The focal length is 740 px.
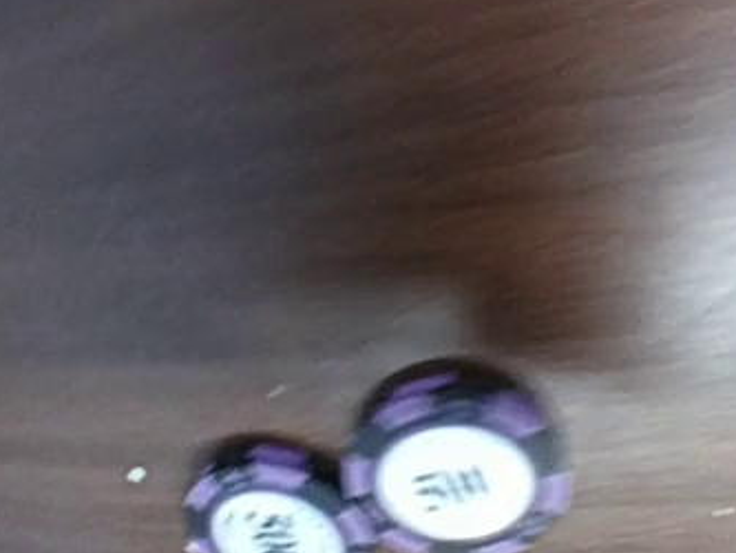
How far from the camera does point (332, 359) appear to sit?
13.3 centimetres

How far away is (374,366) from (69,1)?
8.3cm

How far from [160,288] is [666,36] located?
97 millimetres

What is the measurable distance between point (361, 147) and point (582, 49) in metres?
0.04

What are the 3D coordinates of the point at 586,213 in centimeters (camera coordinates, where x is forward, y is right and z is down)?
(11.3, 3.4, -1.0)

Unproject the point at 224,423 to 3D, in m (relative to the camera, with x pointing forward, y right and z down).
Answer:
(0.144, -0.028, 0.029)

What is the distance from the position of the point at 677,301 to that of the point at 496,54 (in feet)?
0.17

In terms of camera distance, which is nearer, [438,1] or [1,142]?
[438,1]

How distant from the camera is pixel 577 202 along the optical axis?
113 millimetres

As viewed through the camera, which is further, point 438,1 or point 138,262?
point 138,262

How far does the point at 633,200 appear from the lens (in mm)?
111

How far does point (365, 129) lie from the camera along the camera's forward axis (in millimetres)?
115

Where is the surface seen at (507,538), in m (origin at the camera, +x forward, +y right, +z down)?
(0.134, 0.026, 0.050)

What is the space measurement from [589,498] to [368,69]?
90 millimetres

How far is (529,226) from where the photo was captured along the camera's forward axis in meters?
0.12

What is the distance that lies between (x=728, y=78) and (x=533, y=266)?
0.04m

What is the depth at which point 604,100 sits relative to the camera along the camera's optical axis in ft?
0.35

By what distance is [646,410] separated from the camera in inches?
4.95

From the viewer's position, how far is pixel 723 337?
117 millimetres

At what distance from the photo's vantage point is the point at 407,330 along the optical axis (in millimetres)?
128
